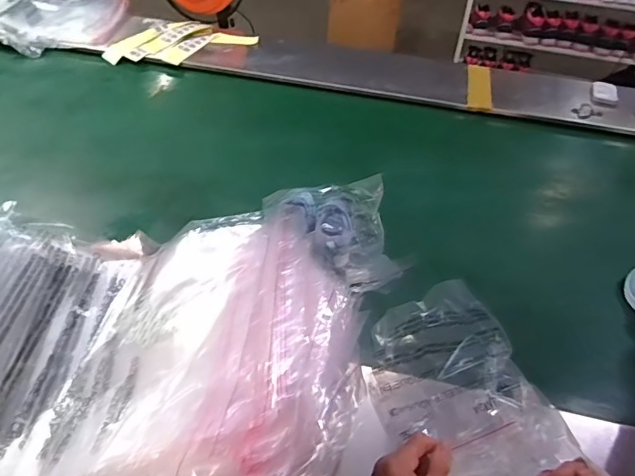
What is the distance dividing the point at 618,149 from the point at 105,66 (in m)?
1.250

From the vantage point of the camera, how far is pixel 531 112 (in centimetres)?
112.7

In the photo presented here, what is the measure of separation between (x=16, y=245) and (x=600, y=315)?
32.48 inches

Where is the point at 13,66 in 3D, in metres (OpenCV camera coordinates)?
(-0.761, -0.429, 1.186)

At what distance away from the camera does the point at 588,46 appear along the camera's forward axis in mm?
2061

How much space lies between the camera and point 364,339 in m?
0.660

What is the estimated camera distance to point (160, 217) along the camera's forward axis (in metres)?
0.855

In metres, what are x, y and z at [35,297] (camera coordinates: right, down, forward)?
(-0.307, 0.065, 0.516)

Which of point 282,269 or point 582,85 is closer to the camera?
point 282,269

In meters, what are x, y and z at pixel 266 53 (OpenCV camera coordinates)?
(-0.137, -0.502, 1.262)

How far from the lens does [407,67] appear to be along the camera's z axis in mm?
1156

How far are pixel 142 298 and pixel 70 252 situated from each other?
0.119 meters

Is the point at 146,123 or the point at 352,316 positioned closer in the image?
the point at 352,316

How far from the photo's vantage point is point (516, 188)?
3.376ft

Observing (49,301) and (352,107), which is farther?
(352,107)

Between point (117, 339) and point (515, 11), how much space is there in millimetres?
2250

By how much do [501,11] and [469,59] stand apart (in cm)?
25.7

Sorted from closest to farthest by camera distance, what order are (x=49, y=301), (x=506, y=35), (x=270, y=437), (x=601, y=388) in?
(x=270, y=437) < (x=49, y=301) < (x=601, y=388) < (x=506, y=35)

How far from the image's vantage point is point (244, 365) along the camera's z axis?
0.391m

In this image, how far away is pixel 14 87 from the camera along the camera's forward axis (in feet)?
3.476

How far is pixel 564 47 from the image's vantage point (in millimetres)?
2150

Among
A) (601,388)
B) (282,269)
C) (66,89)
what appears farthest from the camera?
(66,89)

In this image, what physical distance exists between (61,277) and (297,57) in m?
0.905
